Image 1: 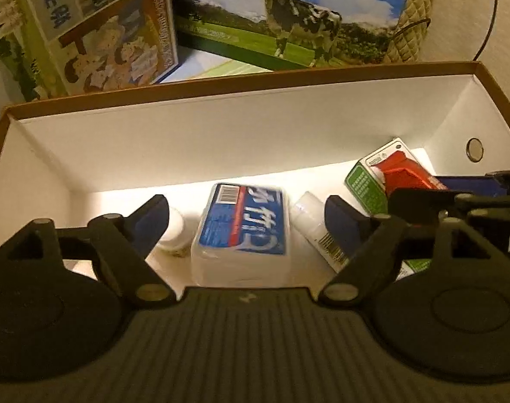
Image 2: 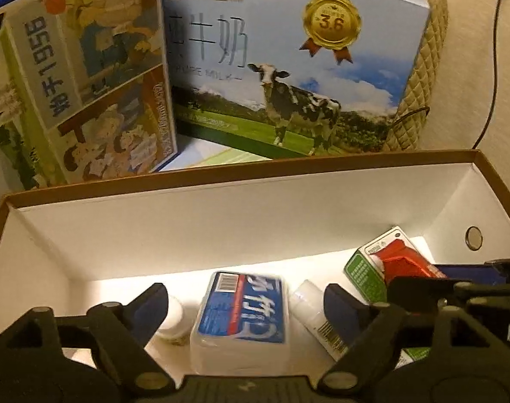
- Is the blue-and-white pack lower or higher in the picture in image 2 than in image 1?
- lower
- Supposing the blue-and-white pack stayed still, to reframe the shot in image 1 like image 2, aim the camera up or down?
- up
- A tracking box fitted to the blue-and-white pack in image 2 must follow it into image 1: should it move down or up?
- up
